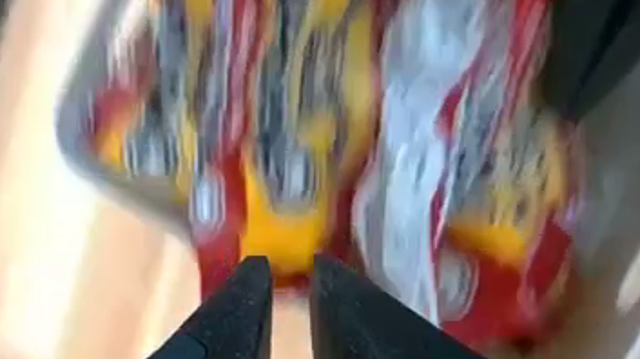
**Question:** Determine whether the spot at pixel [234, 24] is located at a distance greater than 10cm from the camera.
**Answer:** yes

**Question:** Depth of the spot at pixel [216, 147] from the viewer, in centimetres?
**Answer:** I'd say 16.5cm.

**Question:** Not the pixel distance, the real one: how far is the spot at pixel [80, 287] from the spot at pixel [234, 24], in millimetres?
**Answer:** ~187mm

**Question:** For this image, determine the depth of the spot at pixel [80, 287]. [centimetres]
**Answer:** The depth is 28.8cm.

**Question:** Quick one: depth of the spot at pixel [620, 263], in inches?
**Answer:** It's roughly 9.1in from the lens.

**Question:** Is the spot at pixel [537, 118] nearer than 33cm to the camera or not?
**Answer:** yes

